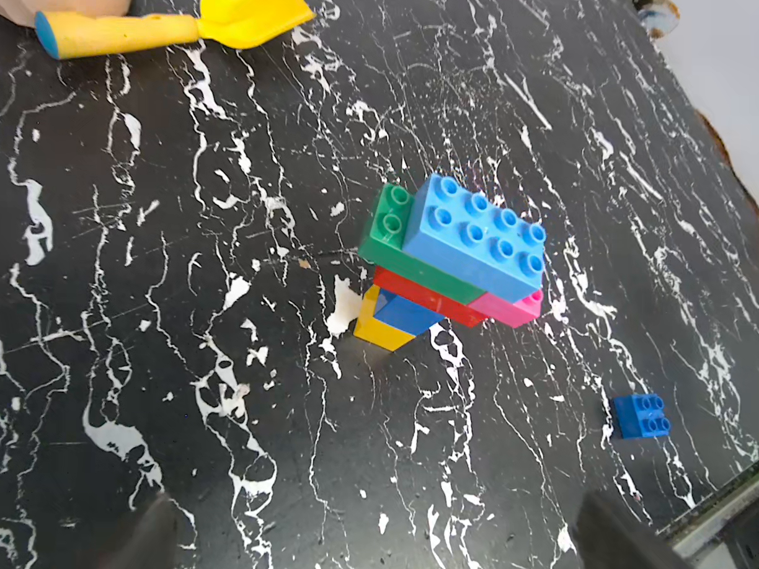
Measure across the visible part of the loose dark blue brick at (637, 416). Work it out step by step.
True size ~ 4.2 cm
Edges: (613, 418), (665, 414)
Apparent size = sqrt((665 - 613)**2 + (418 - 414)**2) = 52 px
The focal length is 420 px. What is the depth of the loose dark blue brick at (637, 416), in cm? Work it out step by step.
Distance = focal length * true size / apparent size = 420 * 4.2 / 52 = 33.9 cm
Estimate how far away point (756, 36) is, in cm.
60.2
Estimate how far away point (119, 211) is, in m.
0.261
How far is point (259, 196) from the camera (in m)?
0.302
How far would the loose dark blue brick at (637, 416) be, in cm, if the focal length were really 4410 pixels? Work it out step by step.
Distance = focal length * true size / apparent size = 4410 * 4.2 / 52 = 356.2 cm
